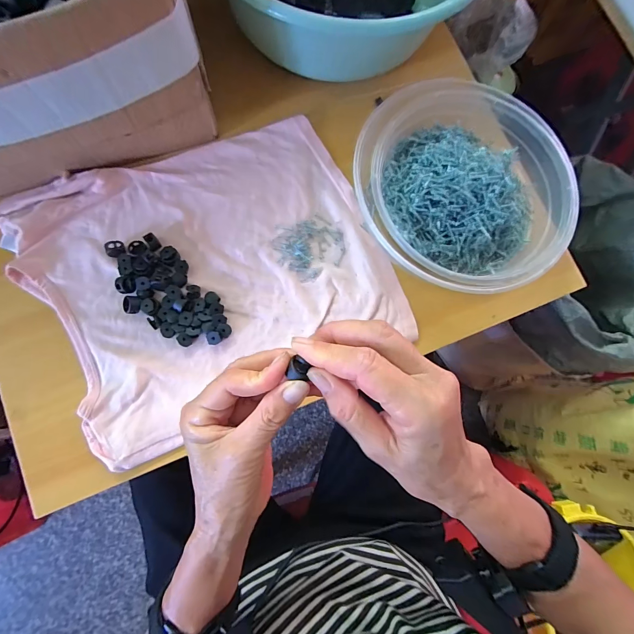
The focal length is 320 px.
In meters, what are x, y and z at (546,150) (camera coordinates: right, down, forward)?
(0.237, -0.172, 0.357)

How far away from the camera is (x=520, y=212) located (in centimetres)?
32.8

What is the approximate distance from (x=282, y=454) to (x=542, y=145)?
74.7 centimetres

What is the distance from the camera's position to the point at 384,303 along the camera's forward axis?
336mm

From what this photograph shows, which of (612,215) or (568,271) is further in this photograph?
(612,215)

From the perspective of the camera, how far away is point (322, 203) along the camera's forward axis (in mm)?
351

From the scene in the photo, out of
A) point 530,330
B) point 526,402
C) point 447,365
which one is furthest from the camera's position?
point 447,365

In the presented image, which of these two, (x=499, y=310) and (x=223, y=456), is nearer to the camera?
(x=223, y=456)

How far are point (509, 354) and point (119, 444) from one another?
68.3 cm

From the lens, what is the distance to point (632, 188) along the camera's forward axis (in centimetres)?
56.6

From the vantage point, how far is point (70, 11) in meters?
0.195

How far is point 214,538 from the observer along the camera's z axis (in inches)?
7.95

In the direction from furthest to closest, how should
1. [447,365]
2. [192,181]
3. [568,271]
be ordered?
1. [447,365]
2. [568,271]
3. [192,181]

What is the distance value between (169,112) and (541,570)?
461 millimetres

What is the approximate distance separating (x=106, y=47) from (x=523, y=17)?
1.778ft

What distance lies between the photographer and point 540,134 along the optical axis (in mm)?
357

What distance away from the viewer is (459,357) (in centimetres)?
80.0

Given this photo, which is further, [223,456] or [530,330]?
[530,330]

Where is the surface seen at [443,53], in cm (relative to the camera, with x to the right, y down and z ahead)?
(14.6, -30.7, 40.2)

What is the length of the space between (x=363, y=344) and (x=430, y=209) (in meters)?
0.206

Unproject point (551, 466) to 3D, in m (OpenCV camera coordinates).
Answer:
(0.465, 0.301, 0.654)

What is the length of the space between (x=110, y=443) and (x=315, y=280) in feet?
0.799

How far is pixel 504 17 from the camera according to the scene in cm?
47.6
